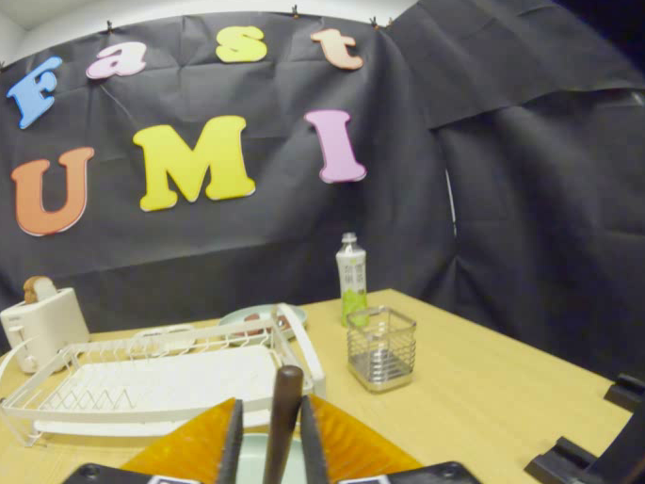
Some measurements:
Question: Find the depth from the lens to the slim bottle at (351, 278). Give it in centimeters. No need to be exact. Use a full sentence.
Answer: The camera is separated from the slim bottle at (351, 278) by 58 centimeters.

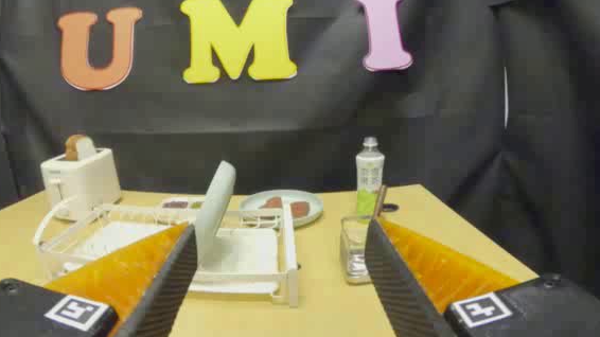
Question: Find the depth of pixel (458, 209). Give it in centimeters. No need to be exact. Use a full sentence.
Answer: The camera is separated from pixel (458, 209) by 110 centimeters.

